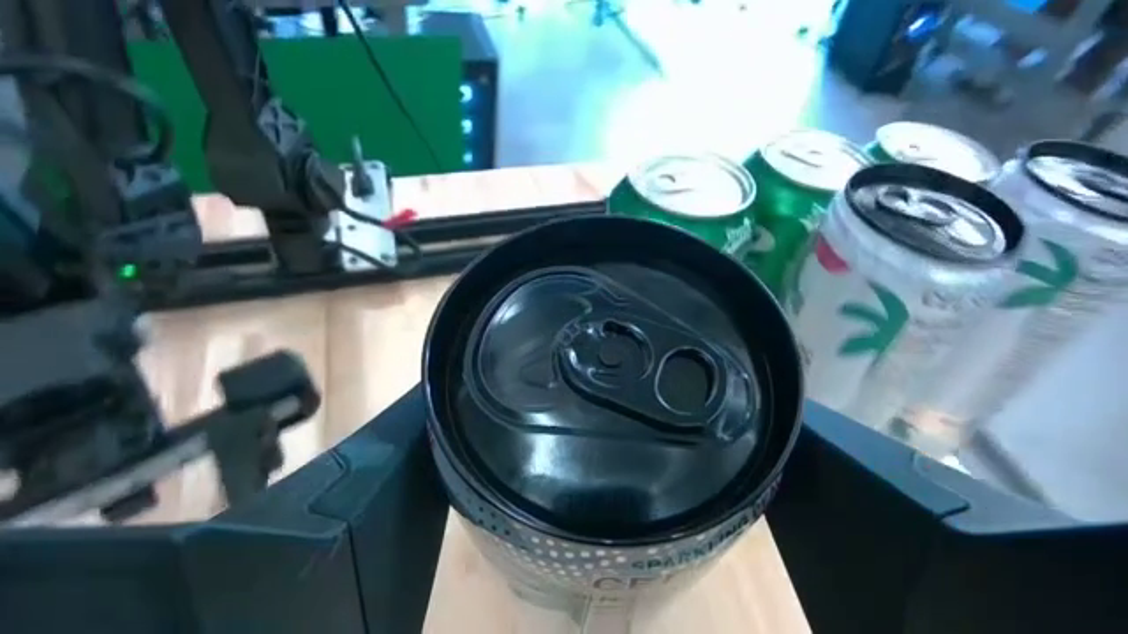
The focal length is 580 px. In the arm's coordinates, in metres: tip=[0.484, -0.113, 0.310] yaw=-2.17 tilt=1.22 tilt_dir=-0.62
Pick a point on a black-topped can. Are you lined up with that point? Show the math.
Black-topped can: pixel (612, 372)
Where the gripper would land if lowered vertically: (616, 416)
Offset right in the picture ≈ -0.005 m
Offset up in the picture ≈ -0.013 m (measured parallel to the ground, though from here the point appears above the landing spot)
Picture right, in the arm's axes = (cos(yaw), sin(yaw)) = (cos(-2.17), sin(-2.17)) = (-0.564, -0.826)
Picture up, in the arm's axes = (-sin(yaw), cos(yaw)) = (0.826, -0.564)
Move = offset right * picture right + offset up * picture up = -0.005 * (-0.564, -0.826) + (-0.013) * (0.826, -0.564) = (-0.008, 0.011) m
Goal = tip + move = (0.484, -0.113) + (-0.008, 0.011) = (0.476, -0.102) m
Distance to move = sqrt((-0.008)^2 + 0.011^2) = 0.014 m
Lined up (within 0.02 m)? 0.014 < 0.02, so yes
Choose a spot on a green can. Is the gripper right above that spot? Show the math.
Green can: pixel (688, 191)
Where the gripper would land if lowered vertically: (616, 416)
Offset right in the picture ≈ 0.043 m
Offset up in the picture ≈ 0.143 m
Picture right, in the arm's axes = (cos(yaw), sin(yaw)) = (cos(-2.17), sin(-2.17)) = (-0.564, -0.826)
Picture up, in the arm's axes = (-sin(yaw), cos(yaw)) = (0.826, -0.564)
Move = offset right * picture right + offset up * picture up = 0.043 * (-0.564, -0.826) + 0.143 * (0.826, -0.564) = (0.094, -0.116) m
Goal = tip + move = (0.484, -0.113) + (0.094, -0.116) = (0.578, -0.229) m
Distance to move = sqrt(0.094^2 + (-0.116)^2) = 0.149 m
Lined up (within 0.02 m)? 0.149 >= 0.02, so no
